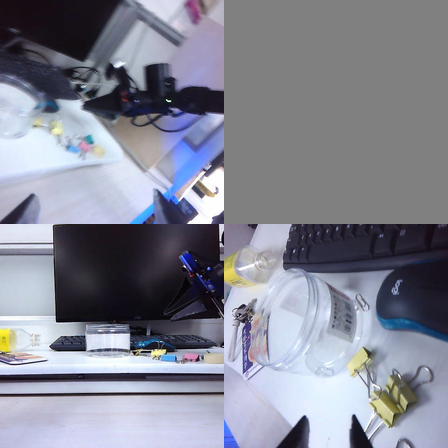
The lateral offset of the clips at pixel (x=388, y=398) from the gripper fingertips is four centimetres right.
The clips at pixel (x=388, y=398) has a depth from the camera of seventeen centimetres.
